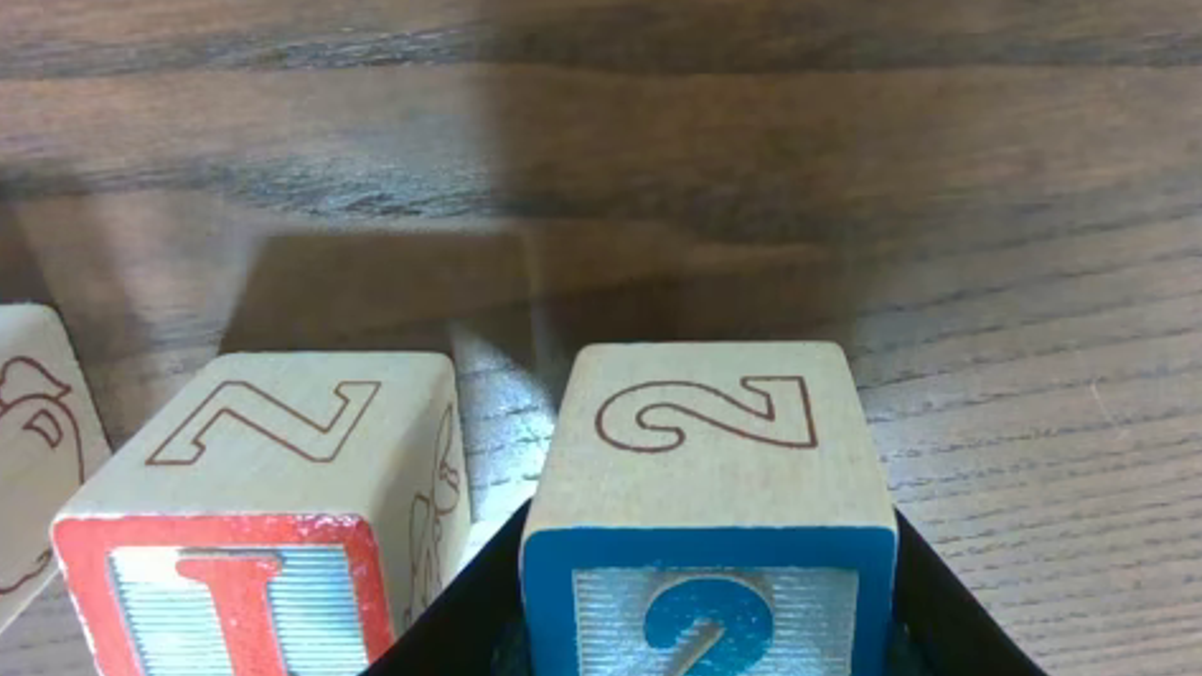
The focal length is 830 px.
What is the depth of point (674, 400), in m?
0.08
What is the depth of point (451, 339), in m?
0.10
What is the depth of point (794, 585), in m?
0.07
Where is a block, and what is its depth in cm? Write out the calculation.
Pixel: (707, 552)
Endpoints: (527, 523), (893, 523)
Span in pixels = 893 - 527 = 366 px
Physical span ≈ 3.1 cm
Depth = focal length · physical span / span in pixels = 830 · 3.1 / 366 = 7.0 cm
